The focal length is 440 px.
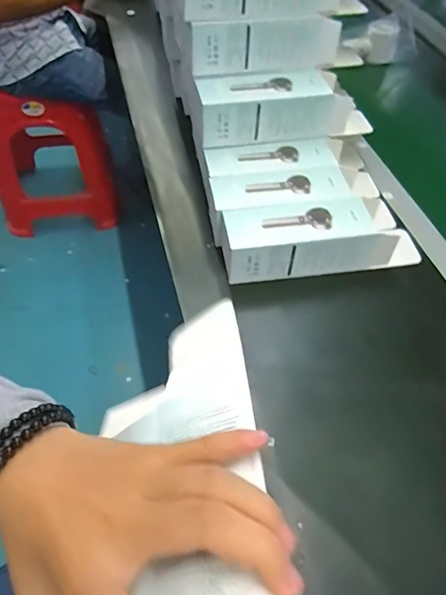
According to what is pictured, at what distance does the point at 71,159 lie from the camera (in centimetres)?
178.7

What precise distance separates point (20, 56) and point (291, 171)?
961 mm

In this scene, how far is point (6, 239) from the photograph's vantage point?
62.22 inches

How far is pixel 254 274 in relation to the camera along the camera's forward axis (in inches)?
19.32

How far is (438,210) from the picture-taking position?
1.063 m

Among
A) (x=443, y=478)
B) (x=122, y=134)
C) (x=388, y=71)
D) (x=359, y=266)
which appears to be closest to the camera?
(x=443, y=478)

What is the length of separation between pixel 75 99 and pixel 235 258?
1019 mm

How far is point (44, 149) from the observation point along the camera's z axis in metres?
1.704

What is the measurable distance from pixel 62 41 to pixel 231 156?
89.9cm

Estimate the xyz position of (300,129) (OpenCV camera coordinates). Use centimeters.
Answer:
(9.9, -21.4, 56.1)

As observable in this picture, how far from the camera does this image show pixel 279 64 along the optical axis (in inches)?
21.94

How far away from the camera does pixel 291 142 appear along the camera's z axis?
0.568m

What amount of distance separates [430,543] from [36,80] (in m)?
1.300

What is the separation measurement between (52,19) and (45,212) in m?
0.575

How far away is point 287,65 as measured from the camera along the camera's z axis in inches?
22.05

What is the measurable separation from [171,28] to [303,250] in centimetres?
40.9

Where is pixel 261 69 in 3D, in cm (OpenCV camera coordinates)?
(4.9, -28.8, 55.6)

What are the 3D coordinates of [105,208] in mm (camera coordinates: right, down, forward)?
(-417, -318, 1567)

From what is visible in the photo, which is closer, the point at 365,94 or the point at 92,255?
the point at 365,94

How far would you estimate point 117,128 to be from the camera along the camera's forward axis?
4.562 feet

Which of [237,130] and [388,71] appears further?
[388,71]

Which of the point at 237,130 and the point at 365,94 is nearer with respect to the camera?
the point at 237,130

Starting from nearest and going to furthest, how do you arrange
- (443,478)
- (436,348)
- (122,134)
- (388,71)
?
(443,478), (436,348), (388,71), (122,134)
